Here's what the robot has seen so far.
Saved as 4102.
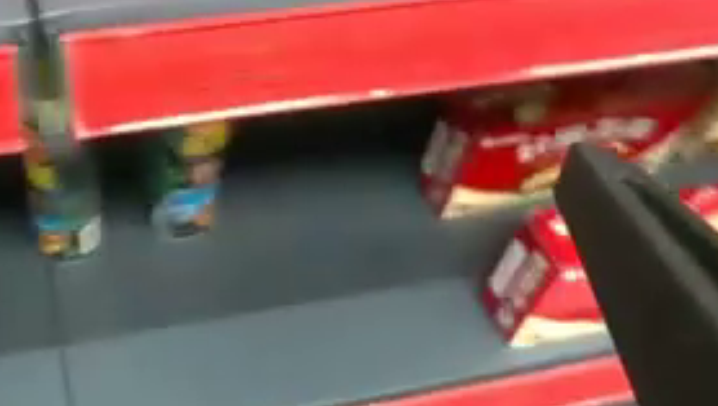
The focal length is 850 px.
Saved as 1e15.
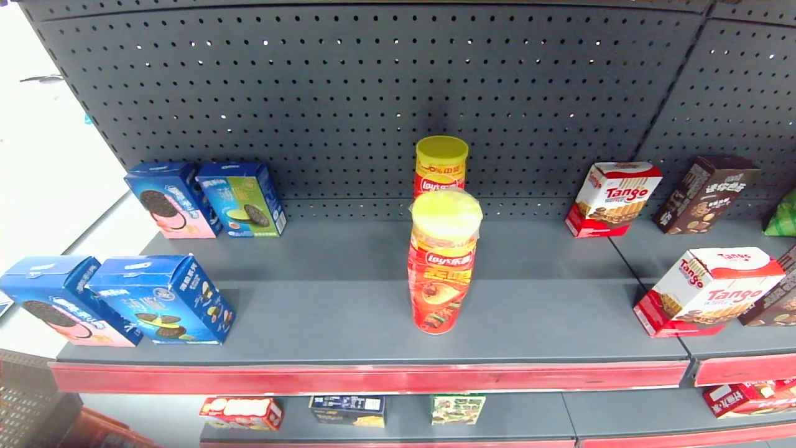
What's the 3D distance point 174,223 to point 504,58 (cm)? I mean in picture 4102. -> 40.3 centimeters
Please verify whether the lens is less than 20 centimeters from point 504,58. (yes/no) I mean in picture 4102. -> No
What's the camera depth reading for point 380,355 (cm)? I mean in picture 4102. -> 73.7 centimeters
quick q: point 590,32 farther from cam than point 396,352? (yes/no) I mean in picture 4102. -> No
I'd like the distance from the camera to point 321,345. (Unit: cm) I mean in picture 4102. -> 72.9 centimeters
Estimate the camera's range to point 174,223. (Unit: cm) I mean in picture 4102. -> 74.3 centimeters
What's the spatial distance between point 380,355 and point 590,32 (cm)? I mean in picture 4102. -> 38.1 centimeters
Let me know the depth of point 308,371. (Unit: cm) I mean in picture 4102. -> 71.0 centimeters
